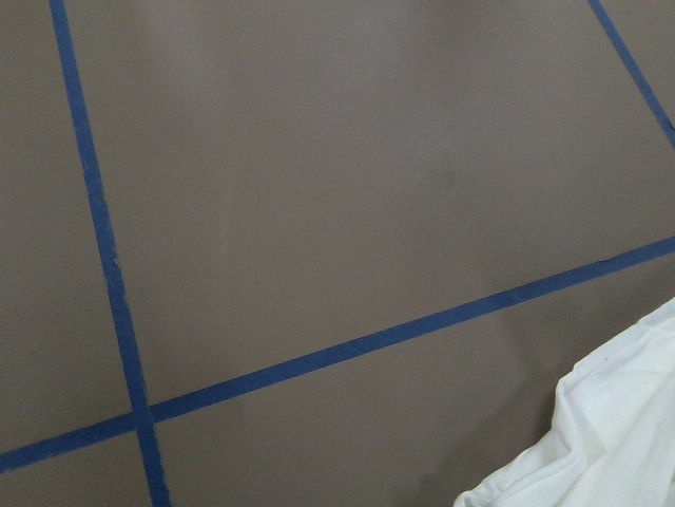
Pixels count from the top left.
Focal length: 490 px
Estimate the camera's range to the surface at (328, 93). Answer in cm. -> about 34.2cm
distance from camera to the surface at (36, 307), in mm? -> about 282mm
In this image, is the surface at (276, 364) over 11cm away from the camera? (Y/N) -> Y
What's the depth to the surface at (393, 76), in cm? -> about 35.1cm
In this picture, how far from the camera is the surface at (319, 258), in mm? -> about 306mm
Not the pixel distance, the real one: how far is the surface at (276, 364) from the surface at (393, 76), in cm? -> about 21.6cm
